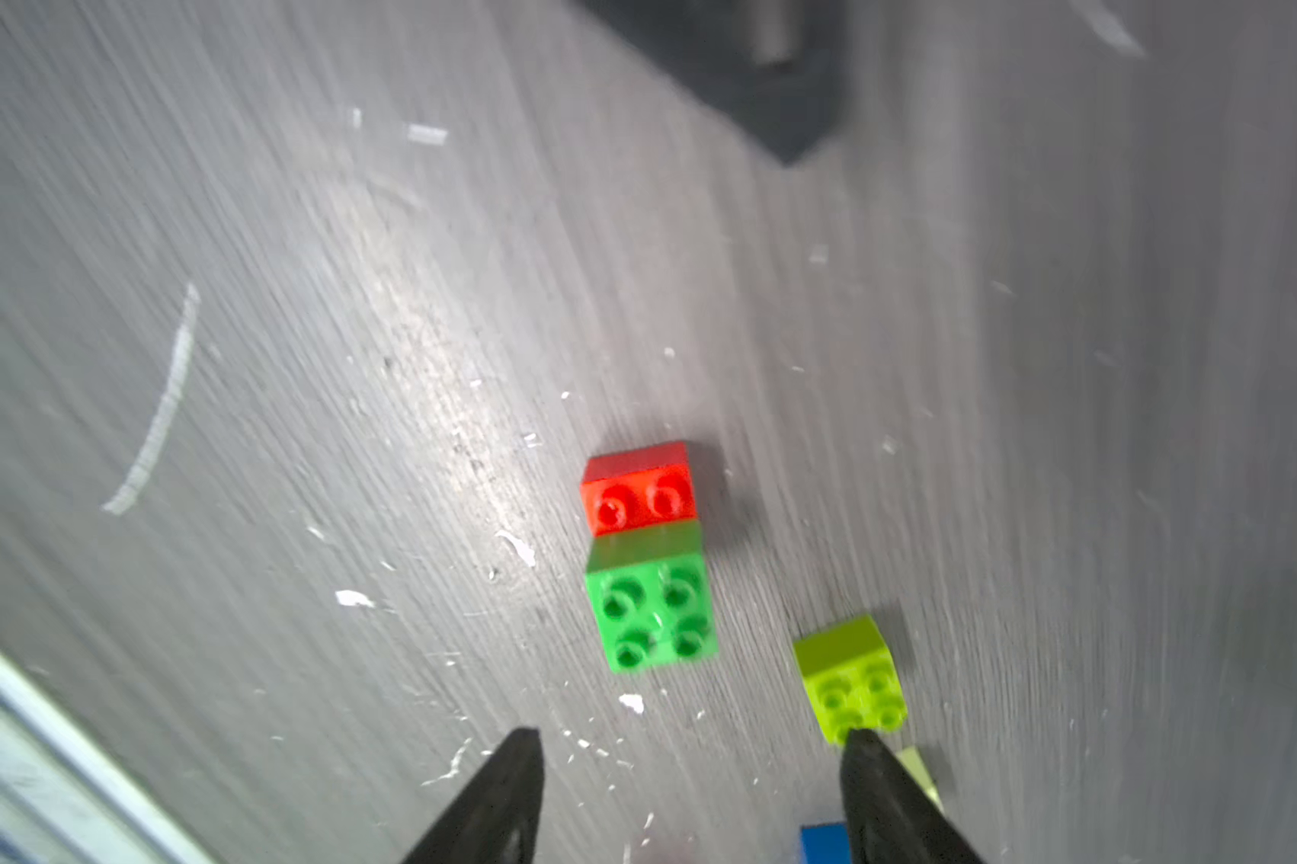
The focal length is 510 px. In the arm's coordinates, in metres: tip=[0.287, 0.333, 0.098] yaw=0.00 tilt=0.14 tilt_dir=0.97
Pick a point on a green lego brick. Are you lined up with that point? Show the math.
Green lego brick: pixel (654, 609)
Where the gripper would land: (697, 597)
Offset right in the picture ≈ -0.012 m
Offset up in the picture ≈ -0.004 m
Picture right, in the arm's axes = (cos(yaw), sin(yaw)) = (cos(0.00), sin(0.00)) = (1.000, 0.000)
Picture up, in the arm's axes = (-sin(yaw), cos(yaw)) = (0.000, 1.000)
Move = offset right * picture right + offset up * picture up = -0.012 * (1.000, 0.000) + (-0.004) * (0.000, 1.000) = (-0.012, -0.004) m
Goal = tip + move = (0.287, 0.333) + (-0.012, -0.004) = (0.275, 0.329) m
Length of the move = sqrt((-0.012)^2 + (-0.004)^2) = 0.013 m
Lined up (within 0.02 m)? 0.013 < 0.02, so yes
